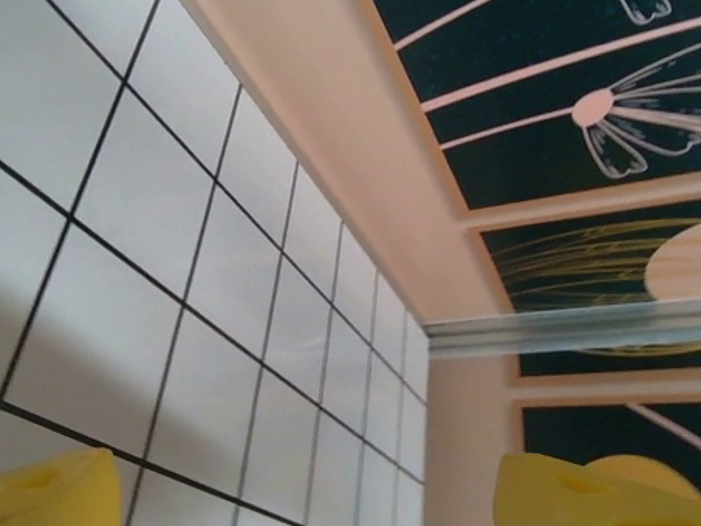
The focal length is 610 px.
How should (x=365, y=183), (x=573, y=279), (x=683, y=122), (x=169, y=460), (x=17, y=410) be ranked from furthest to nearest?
(x=573, y=279) → (x=365, y=183) → (x=683, y=122) → (x=169, y=460) → (x=17, y=410)

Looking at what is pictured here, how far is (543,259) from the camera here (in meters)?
0.75

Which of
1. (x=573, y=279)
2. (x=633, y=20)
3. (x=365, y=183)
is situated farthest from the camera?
(x=573, y=279)

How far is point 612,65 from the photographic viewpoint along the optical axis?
498 millimetres

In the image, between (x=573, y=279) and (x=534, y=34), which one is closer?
(x=534, y=34)

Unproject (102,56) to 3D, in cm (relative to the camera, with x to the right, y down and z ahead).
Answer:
(-14.4, -12.0, 34.3)

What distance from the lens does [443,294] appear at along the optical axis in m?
0.84

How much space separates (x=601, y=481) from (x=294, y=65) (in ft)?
1.57

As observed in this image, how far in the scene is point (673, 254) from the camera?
71.6 cm

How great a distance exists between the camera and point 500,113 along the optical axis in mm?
550

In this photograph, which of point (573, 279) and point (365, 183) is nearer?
point (365, 183)

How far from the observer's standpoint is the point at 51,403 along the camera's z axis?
282mm

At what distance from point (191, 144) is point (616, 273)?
560mm

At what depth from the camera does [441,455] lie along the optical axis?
841 millimetres

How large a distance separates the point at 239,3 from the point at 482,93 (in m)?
0.22

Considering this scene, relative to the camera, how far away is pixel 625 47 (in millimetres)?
483

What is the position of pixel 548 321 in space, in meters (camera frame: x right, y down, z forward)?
(0.267, 0.079, 0.858)

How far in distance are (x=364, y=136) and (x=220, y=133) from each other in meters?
0.18

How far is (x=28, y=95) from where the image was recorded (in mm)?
291

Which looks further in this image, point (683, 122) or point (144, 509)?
point (683, 122)

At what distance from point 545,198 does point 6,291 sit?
529 mm

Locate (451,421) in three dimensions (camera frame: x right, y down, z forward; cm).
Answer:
(13.8, 22.0, 86.6)

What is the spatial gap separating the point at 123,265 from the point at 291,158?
24.3 cm
